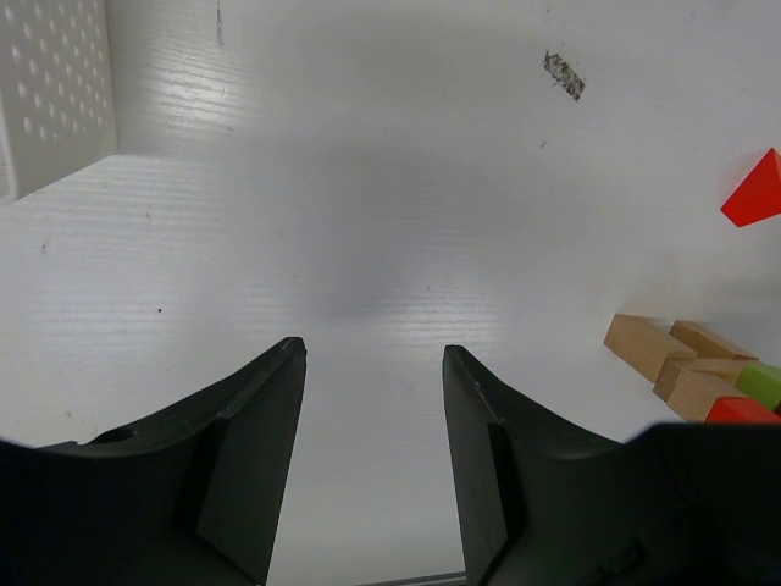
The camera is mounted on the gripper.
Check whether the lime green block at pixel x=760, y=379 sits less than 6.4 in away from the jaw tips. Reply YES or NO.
NO
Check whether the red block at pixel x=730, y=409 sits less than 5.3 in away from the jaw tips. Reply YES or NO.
NO
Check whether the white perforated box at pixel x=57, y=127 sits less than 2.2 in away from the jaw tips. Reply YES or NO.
NO
